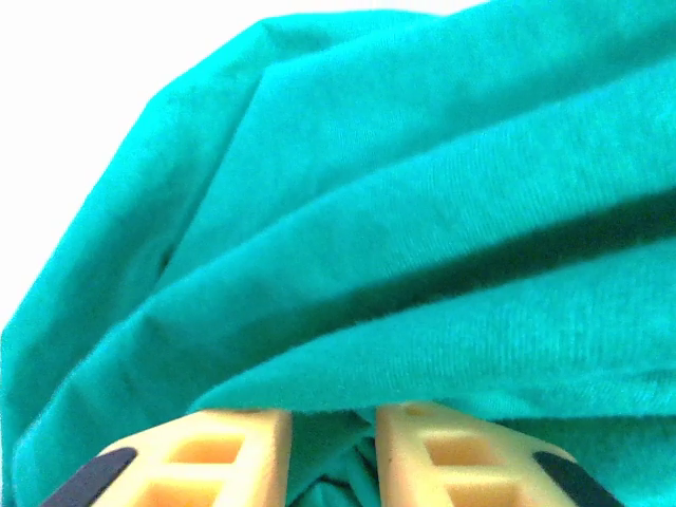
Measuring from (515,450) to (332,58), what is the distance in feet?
0.45

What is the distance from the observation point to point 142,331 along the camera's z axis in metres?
0.11

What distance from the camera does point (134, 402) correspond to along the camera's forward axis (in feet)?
0.38

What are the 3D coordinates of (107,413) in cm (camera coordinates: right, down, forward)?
(-6.4, 4.5, 11.7)

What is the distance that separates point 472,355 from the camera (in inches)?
2.44

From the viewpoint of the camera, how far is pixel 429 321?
6.8cm

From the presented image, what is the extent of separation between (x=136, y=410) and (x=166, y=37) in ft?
0.73

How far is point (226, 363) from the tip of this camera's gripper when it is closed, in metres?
0.03

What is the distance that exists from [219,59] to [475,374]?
178 mm

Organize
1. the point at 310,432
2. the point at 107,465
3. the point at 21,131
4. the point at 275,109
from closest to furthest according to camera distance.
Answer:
the point at 107,465
the point at 310,432
the point at 275,109
the point at 21,131

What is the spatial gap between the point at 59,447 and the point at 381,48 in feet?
0.52

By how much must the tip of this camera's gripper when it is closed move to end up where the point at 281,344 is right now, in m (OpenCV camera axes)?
(-0.013, -0.013, 0.005)

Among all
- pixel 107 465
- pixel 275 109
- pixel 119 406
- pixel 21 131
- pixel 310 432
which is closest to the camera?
pixel 107 465

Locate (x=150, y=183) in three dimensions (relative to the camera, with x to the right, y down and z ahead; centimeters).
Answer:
(-7.9, -3.2, 18.2)

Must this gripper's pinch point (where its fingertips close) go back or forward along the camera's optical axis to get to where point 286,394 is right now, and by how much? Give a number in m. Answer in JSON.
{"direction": "back", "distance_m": 0.021}

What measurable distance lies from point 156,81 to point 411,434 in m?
0.24

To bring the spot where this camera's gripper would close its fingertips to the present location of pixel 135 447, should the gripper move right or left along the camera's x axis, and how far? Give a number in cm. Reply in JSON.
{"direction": "left", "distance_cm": 3.2}

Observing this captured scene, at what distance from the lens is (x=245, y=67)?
184mm

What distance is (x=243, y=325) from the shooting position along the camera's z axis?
0.332ft

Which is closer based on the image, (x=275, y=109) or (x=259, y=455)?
(x=259, y=455)

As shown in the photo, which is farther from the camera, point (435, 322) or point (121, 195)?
point (121, 195)

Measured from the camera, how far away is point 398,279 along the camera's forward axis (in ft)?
0.27

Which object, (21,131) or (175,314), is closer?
(175,314)

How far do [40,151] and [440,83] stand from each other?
22.8 centimetres

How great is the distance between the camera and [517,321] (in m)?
0.06

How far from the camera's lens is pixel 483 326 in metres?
0.06

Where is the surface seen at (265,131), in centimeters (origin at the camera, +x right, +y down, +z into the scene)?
(-2.6, -4.9, 16.3)
